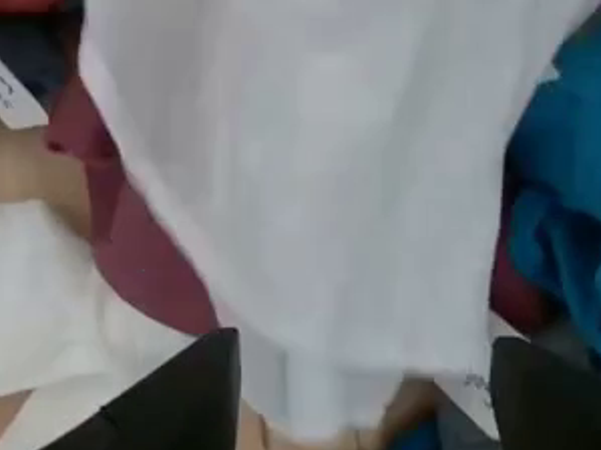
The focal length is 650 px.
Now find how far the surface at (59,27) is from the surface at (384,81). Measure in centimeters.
15.1 centimeters
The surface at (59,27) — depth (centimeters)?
24.4 centimeters
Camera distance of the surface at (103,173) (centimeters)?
22.1 centimeters
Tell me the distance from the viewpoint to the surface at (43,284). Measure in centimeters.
26.8 centimeters
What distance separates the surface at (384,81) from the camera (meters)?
0.147 meters
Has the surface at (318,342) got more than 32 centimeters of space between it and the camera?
nope
